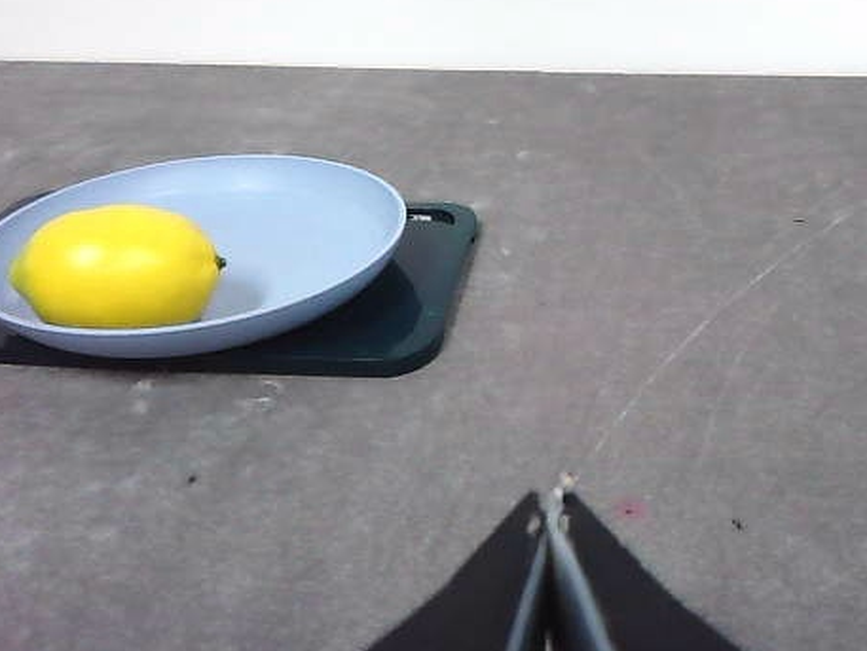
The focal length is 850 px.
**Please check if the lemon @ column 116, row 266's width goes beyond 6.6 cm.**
No

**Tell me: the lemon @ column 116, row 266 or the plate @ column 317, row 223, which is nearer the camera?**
The lemon

